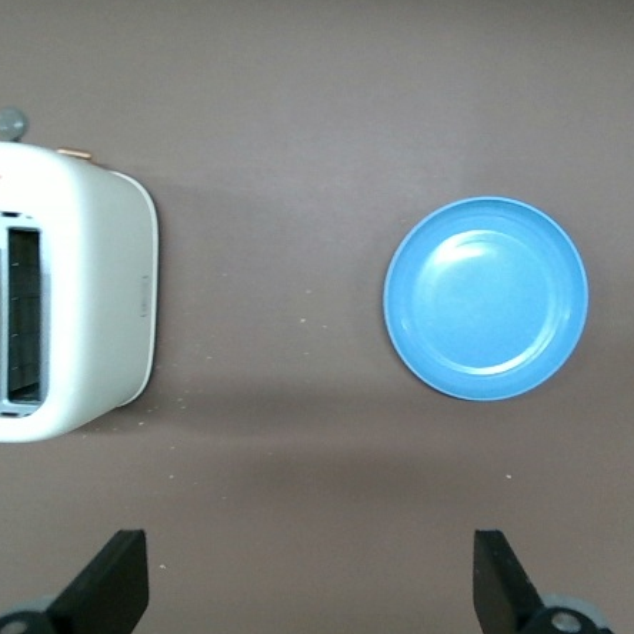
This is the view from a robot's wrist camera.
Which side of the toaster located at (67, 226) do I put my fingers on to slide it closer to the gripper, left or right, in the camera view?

Left.

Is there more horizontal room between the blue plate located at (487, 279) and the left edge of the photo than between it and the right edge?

Yes.

